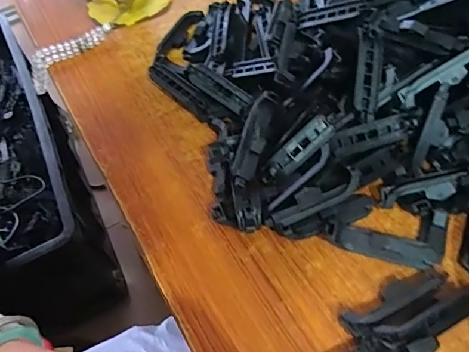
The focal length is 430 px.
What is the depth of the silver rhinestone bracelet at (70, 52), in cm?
44.4
